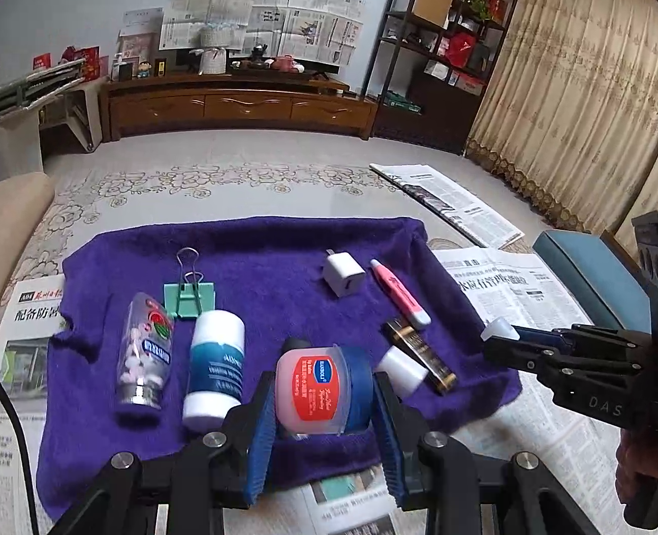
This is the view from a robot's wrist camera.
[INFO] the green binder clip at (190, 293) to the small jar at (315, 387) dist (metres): 0.163
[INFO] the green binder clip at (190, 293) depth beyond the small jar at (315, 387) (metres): 0.125
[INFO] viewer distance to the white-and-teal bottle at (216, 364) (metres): 0.166
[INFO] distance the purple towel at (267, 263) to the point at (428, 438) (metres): 0.242
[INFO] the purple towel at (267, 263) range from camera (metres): 0.292
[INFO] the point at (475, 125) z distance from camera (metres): 2.427
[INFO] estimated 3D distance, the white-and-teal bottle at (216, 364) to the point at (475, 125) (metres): 2.994
